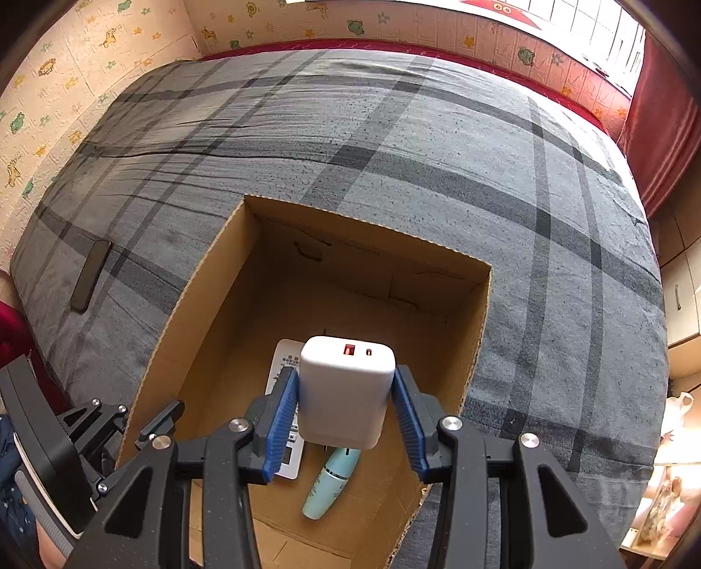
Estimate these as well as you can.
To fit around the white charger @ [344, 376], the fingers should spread 4 cm.
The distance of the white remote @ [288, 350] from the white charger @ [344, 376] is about 15 cm.
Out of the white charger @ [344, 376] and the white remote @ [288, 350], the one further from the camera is the white remote.
